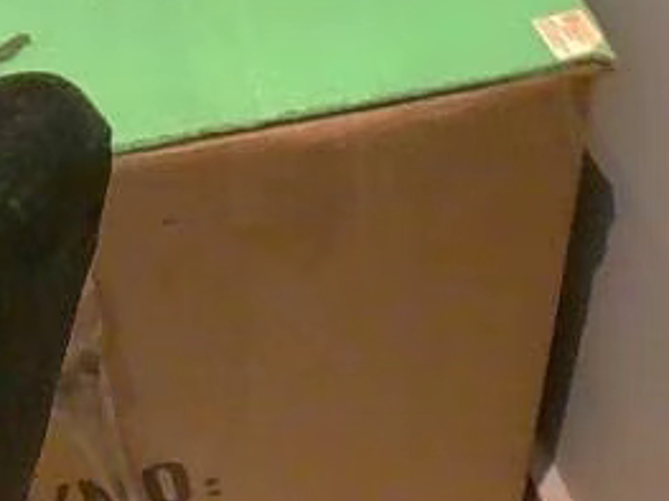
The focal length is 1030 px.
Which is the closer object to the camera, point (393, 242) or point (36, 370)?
point (36, 370)

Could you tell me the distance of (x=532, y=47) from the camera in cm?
40.0

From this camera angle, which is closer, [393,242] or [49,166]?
[49,166]

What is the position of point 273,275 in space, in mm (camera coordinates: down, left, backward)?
(10, 27, -462)

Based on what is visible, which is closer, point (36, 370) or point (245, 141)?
point (36, 370)

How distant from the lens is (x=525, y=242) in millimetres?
476

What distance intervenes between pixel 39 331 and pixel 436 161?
348 millimetres

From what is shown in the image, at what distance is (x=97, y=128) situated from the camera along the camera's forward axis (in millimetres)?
99

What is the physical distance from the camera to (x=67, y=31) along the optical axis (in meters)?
0.424

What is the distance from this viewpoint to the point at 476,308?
20.15 inches

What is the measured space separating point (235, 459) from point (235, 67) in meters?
0.245

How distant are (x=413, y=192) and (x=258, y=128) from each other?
78 mm

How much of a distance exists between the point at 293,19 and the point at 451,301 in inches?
6.39

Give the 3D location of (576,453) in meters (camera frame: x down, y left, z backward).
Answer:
(0.128, -0.154, -0.681)

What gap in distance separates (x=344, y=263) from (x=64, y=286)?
1.237ft

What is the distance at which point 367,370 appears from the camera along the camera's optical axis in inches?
20.97

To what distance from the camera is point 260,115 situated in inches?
15.26

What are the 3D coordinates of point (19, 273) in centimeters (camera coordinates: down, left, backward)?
(0.2, 2.4, -7.9)

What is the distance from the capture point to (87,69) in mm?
407

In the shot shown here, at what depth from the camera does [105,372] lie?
488mm

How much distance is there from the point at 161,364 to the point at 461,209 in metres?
0.158
